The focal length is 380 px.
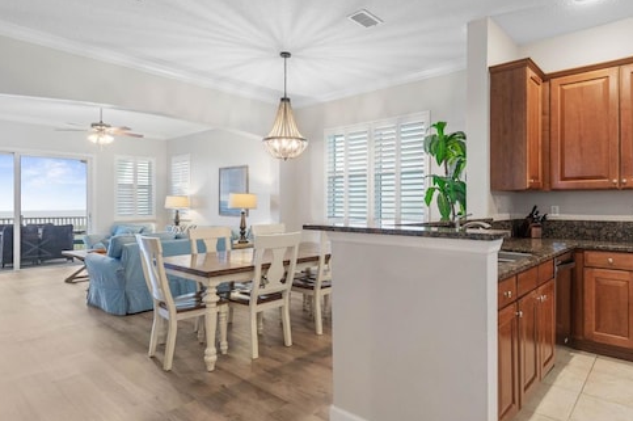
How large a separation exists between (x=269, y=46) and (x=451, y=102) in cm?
225

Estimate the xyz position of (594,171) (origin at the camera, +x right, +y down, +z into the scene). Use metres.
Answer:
(2.47, -0.35, 3.19)

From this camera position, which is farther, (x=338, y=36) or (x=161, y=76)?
(x=161, y=76)

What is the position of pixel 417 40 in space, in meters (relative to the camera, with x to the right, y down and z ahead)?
(1.06, -1.77, 3.84)

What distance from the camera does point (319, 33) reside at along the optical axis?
3.76 meters

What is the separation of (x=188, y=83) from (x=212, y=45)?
49.3 inches

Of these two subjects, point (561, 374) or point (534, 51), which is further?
point (534, 51)

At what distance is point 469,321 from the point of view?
1629 millimetres

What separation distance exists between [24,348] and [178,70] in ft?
11.1

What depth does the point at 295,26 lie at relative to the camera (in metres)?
3.62

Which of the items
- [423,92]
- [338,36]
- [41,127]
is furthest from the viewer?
[41,127]

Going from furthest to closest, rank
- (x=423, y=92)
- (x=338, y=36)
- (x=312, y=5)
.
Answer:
(x=423, y=92)
(x=338, y=36)
(x=312, y=5)

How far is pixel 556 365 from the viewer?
9.40 ft

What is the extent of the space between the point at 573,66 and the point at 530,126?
3.17 feet

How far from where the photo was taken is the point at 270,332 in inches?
153

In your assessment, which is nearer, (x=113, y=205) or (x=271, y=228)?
(x=271, y=228)

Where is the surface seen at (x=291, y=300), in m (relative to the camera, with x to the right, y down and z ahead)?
(-0.31, 1.21, 5.18)

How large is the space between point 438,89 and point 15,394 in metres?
4.91

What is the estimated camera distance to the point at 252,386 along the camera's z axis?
2778mm

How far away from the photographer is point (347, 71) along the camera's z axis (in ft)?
15.9

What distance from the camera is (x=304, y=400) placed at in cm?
254

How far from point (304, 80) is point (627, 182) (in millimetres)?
3919

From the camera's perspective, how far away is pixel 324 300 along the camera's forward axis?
488 centimetres
